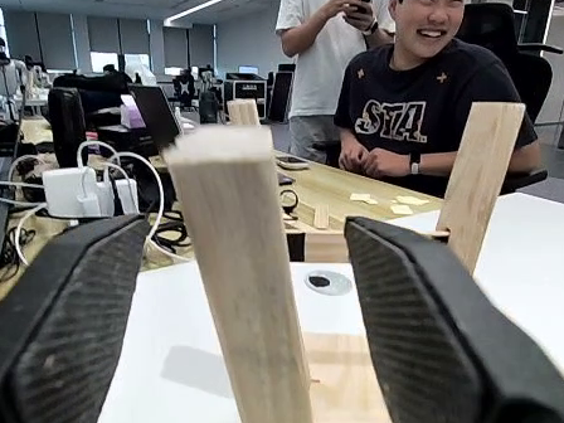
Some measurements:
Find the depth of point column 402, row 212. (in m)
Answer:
approximately 0.841 metres
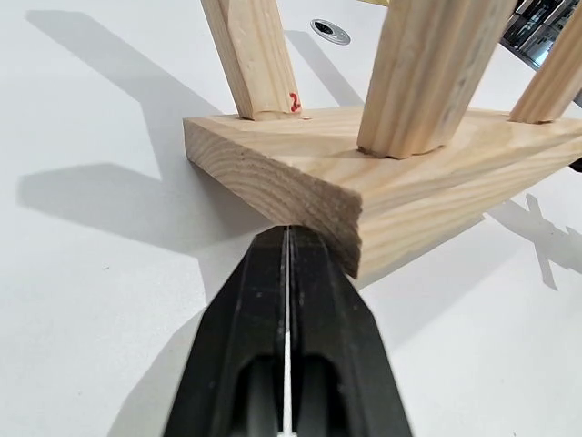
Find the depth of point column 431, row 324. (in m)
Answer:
approximately 0.170 metres
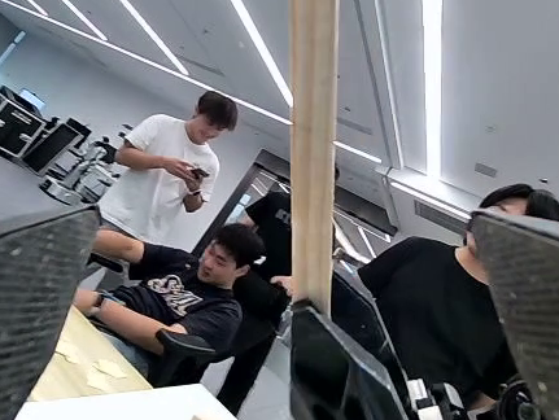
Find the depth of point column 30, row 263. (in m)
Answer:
approximately 0.070 metres
